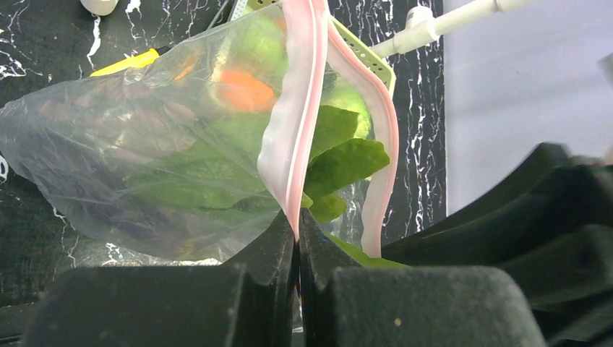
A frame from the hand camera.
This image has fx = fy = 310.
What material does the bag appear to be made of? The bag appears to be made of thin, translucent plastic.
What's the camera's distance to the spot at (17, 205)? 307 mm.
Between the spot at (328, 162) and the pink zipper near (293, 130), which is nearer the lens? The pink zipper near (293, 130) is the nearer one.
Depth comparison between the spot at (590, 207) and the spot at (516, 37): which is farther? The spot at (516, 37) is more distant.
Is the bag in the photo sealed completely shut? No, it is open.
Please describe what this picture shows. A clear bag with a pale pink zip edge, holding green leaves and other colourful items, lies open on a black, white-veined surface in front of a dark gripper.
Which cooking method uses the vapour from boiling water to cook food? Steaming.
